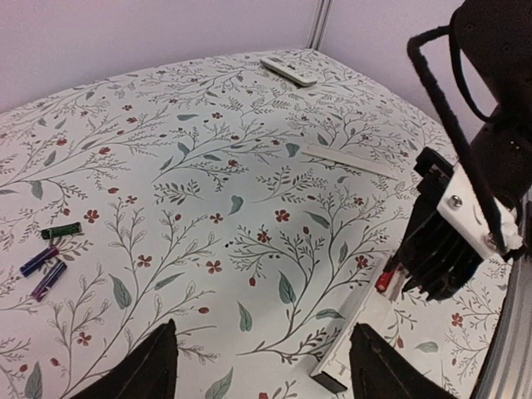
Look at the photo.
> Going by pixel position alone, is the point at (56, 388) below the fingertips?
Yes.
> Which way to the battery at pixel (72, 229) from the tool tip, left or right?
Left.
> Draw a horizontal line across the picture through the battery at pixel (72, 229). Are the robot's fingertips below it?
Yes.
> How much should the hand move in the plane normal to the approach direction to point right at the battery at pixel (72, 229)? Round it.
0.18 metres to the left, 0.04 metres down.
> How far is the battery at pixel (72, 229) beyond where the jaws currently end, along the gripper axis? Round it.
0.13 metres.
